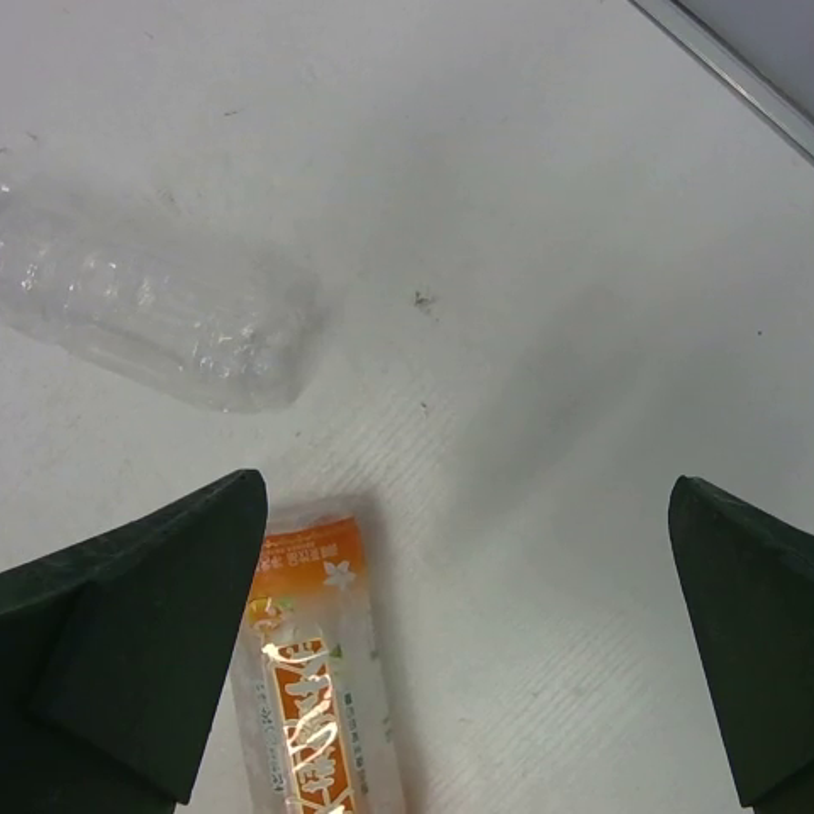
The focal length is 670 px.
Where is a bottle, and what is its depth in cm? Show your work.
Pixel: (187, 321)
Endpoints: (95, 361), (136, 235)
Size in the image = √((136 - 95)² + (361 - 235)²) = 133 px
Real size ≈ 6.7 cm
Depth = focal length · real size / size in the image = 670 · 6.7 / 133 = 33.8 cm
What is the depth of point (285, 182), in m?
0.33
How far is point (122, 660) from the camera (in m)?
0.09
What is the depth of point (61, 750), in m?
0.08
